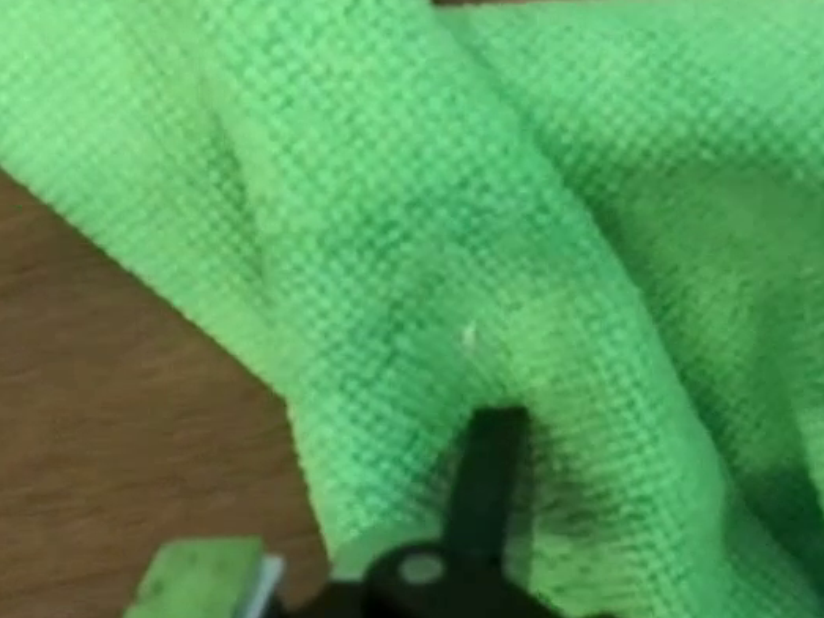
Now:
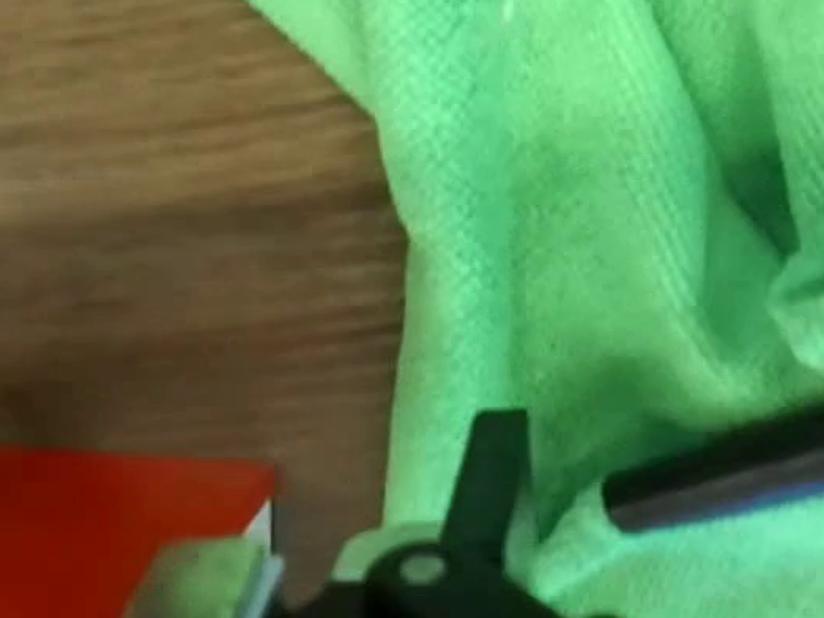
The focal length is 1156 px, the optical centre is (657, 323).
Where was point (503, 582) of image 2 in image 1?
on the gripper
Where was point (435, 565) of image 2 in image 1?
on the gripper
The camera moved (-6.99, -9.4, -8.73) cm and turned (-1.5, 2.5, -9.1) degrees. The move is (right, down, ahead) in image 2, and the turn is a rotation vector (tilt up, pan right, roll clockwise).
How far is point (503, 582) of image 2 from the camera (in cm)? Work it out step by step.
Same point in image 1: it moves with the camera, so can't triangulate
Estimated depth ≈ 11.3 cm
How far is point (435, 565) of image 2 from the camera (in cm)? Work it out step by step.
Same point in image 1: it moves with the camera, so can't triangulate
Estimated depth ≈ 11.4 cm
